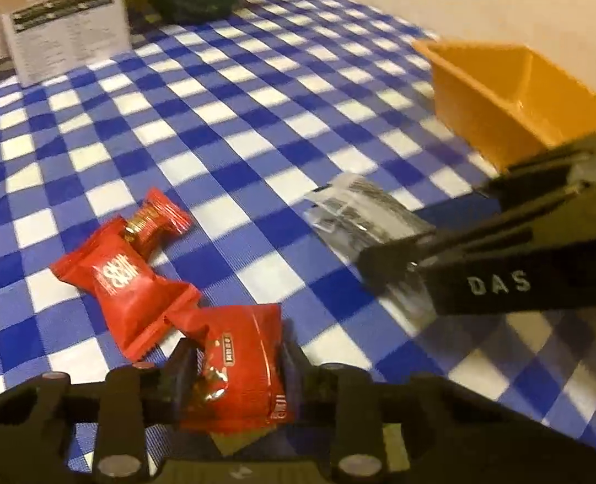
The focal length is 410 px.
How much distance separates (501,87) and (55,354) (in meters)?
0.475

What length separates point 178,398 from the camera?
3.78 inches

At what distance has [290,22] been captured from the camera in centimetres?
50.3

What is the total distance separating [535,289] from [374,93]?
0.320 meters

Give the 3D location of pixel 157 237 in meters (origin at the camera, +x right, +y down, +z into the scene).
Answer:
(-0.079, -0.003, 0.223)

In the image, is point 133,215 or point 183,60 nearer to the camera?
point 133,215

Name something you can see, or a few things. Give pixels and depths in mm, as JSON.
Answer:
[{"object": "red snack packet", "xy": [243, 365], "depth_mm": 132}, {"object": "blue checked tablecloth", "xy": [251, 92], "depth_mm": 357}]

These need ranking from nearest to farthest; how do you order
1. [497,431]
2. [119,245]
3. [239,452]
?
[497,431] → [239,452] → [119,245]

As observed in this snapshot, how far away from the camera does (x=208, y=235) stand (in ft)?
0.780

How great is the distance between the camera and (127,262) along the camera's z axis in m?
0.185

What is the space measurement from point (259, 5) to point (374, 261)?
1.700 feet

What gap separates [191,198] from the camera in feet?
0.846

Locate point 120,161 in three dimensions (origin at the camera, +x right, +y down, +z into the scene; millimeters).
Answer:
(-128, -60, 277)

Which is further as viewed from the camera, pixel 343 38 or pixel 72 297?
pixel 343 38

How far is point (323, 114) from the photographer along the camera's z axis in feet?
1.119

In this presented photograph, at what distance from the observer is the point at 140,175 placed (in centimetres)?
26.9

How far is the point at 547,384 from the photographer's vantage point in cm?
19.0

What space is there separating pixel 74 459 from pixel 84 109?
300 millimetres
